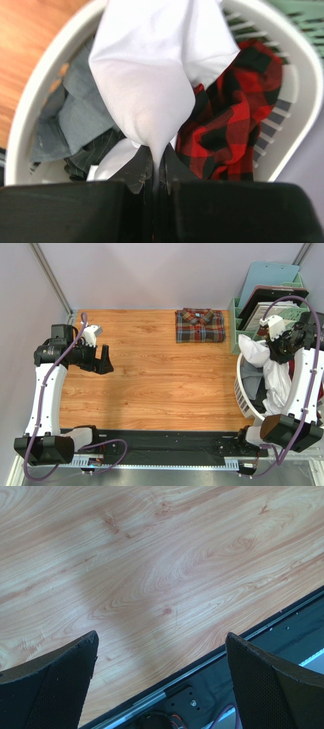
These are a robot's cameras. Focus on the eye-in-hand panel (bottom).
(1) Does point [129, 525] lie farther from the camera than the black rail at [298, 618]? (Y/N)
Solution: N.
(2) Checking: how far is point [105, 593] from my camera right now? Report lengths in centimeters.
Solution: 35.8 centimeters.
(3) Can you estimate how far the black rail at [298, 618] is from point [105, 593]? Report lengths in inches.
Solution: 16.1 inches.
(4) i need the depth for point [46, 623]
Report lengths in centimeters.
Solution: 34.1 centimeters.
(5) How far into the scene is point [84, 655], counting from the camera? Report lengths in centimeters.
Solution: 12.1 centimeters.
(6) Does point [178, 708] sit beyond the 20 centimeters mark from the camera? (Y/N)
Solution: Y.
